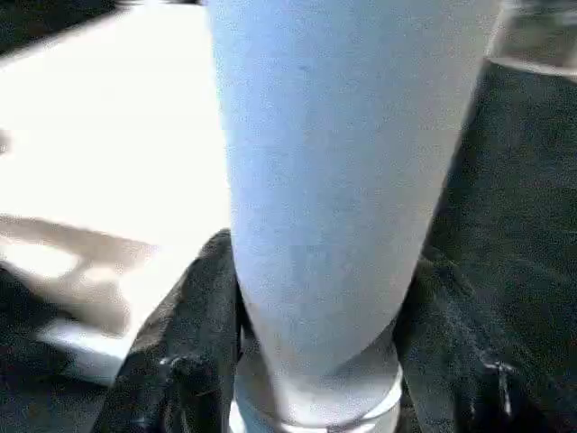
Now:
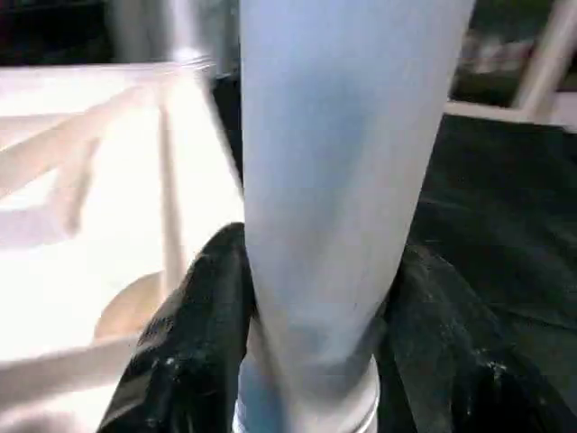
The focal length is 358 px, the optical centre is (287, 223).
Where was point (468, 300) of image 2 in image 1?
on the gripper
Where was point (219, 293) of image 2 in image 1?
on the gripper
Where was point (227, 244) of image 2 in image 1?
on the gripper
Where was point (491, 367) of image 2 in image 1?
on the gripper
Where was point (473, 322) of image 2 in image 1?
on the gripper
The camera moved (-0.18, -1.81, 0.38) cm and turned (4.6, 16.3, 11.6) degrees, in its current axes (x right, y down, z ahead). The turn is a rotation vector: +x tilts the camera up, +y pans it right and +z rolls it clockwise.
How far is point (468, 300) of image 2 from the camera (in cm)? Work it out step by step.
Match in image 1: it moves with the camera, so can't triangulate
Estimated depth ≈ 6.2 cm
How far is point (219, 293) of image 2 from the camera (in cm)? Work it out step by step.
Match in image 1: it moves with the camera, so can't triangulate
Estimated depth ≈ 6.0 cm
